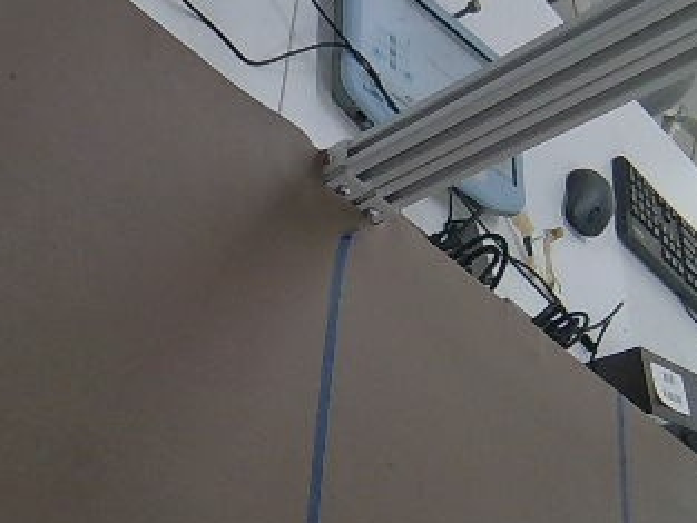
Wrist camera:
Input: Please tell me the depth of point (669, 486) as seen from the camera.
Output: roughly 105.2 cm
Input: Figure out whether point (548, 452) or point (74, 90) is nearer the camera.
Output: point (74, 90)
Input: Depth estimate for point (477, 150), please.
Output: roughly 73.1 cm
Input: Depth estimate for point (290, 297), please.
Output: roughly 70.3 cm
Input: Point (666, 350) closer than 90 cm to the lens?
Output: no
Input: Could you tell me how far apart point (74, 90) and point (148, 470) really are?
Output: roughly 23.2 cm
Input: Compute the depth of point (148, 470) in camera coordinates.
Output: roughly 55.6 cm
